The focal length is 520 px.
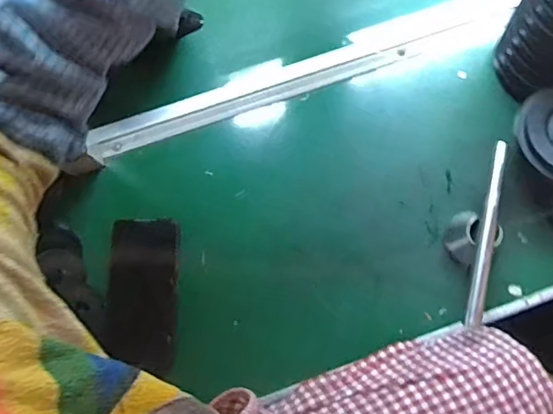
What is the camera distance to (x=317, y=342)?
0.591 meters

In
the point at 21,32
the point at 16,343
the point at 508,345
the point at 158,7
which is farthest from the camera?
the point at 508,345

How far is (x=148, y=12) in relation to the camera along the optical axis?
1.071 ft

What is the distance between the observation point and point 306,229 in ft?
2.022

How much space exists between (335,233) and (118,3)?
14.67 inches

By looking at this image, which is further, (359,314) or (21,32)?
(359,314)

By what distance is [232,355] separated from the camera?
0.589 m

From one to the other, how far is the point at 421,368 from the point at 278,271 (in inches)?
7.29

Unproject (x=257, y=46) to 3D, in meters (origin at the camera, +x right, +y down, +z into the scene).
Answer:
(-0.025, -0.221, 0.711)

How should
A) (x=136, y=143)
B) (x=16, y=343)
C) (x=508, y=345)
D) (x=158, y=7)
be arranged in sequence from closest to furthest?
(x=16, y=343) < (x=158, y=7) < (x=508, y=345) < (x=136, y=143)

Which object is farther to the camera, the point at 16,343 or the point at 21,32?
the point at 21,32

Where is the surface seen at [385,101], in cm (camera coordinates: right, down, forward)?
(13.9, -13.4, 64.8)

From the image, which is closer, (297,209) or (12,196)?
(12,196)

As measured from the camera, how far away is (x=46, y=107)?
1.073 ft

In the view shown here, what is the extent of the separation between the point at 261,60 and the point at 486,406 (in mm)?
497

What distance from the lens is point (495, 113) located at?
0.629 metres

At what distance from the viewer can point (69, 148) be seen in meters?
0.358

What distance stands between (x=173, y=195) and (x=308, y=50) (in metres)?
0.274

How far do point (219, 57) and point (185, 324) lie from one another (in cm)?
35.2

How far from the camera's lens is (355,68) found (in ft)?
2.202

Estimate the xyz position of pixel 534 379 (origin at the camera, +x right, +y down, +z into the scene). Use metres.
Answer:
(0.251, 0.167, 0.507)

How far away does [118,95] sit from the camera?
679 millimetres

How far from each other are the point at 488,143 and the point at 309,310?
295 mm
